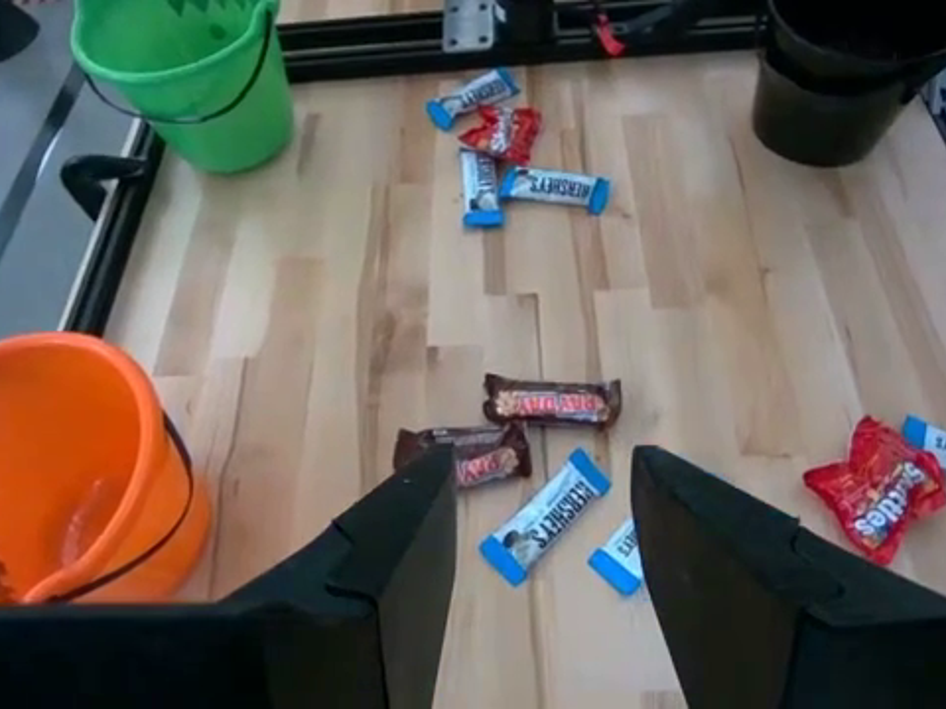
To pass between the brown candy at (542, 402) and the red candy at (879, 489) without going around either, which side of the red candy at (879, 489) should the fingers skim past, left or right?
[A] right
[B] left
[B]
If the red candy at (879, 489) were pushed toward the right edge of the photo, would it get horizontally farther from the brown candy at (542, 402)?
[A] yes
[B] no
[A]
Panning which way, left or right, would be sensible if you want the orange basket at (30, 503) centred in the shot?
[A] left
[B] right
[A]
